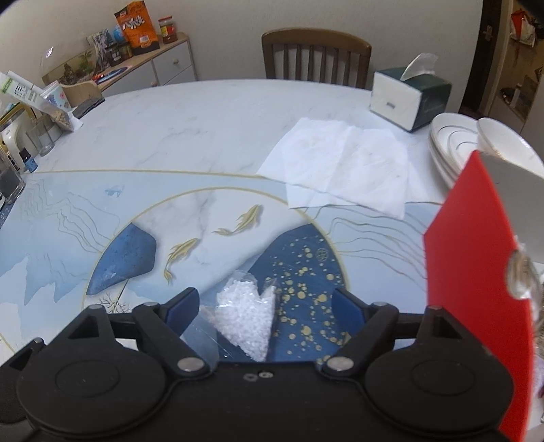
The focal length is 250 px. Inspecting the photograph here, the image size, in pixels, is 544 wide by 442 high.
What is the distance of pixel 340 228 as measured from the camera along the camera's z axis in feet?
0.745

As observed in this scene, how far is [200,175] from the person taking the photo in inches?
11.21

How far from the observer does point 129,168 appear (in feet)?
1.021

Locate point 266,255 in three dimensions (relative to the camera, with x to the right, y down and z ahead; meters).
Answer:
(-0.001, 0.020, 0.217)

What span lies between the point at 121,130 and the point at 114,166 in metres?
0.125

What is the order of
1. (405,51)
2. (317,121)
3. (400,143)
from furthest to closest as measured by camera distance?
(405,51)
(317,121)
(400,143)

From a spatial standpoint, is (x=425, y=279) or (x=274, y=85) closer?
(x=425, y=279)

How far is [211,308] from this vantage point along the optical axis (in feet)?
0.553

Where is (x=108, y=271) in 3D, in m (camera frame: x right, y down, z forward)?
(-0.158, 0.039, 0.216)

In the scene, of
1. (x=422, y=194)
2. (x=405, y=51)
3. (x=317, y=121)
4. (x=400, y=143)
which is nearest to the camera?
(x=422, y=194)

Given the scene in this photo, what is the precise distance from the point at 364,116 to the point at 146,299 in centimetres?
38.2

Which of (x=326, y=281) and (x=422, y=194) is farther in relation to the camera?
(x=422, y=194)

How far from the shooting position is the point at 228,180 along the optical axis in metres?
0.276

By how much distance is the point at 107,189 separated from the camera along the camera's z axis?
290mm

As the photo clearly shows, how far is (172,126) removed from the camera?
1.199 ft

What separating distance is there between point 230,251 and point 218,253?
11mm

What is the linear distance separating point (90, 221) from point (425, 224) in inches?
15.06

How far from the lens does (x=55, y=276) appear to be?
214 millimetres

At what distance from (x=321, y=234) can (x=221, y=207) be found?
10.2cm

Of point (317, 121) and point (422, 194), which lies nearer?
point (422, 194)

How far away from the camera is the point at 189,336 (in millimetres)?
178

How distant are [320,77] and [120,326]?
44.67 inches

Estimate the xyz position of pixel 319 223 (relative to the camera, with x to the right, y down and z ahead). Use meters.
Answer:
(0.049, -0.008, 0.232)
